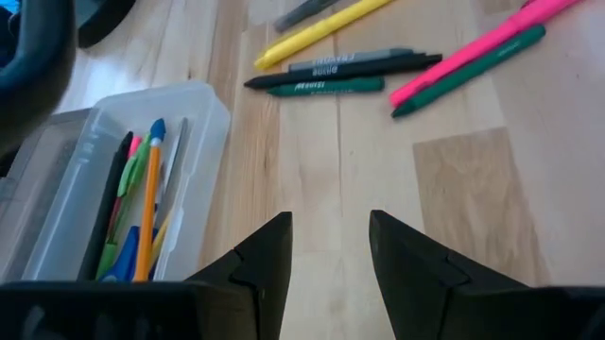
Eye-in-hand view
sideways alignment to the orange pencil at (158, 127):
Left by 5.4 inches
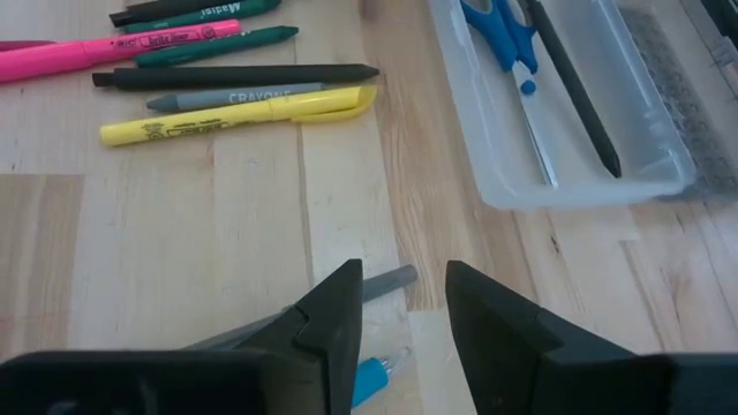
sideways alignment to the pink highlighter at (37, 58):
Left by 6.2 inches
